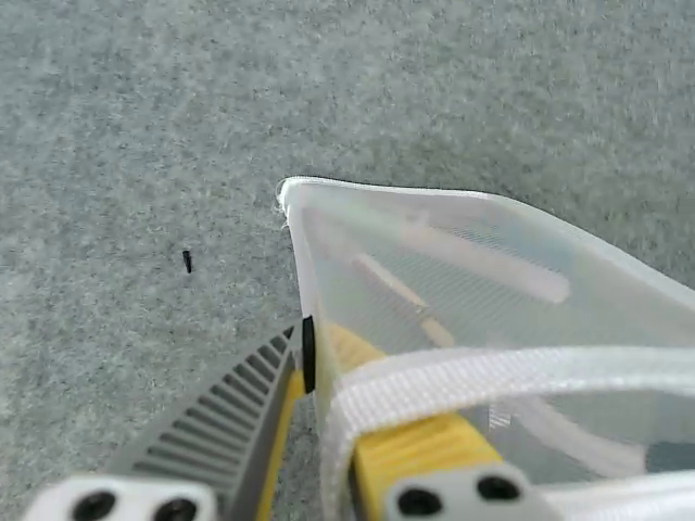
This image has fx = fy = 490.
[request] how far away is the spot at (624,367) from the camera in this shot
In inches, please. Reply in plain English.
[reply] The distance between the lens and the spot at (624,367) is 4.3 inches.
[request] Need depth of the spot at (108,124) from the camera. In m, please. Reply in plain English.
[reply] In this image, the depth of the spot at (108,124) is roughly 0.280 metres.
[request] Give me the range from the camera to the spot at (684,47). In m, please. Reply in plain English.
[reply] The range from the camera to the spot at (684,47) is 0.417 metres.
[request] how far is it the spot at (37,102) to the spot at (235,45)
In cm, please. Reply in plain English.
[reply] In the real scene, the spot at (37,102) and the spot at (235,45) are separated by 11.7 centimetres, point to point.
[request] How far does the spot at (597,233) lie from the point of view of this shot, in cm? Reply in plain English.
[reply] Along the camera's viewing axis, the spot at (597,233) is 36.9 centimetres out.
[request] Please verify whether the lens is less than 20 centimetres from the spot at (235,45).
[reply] No
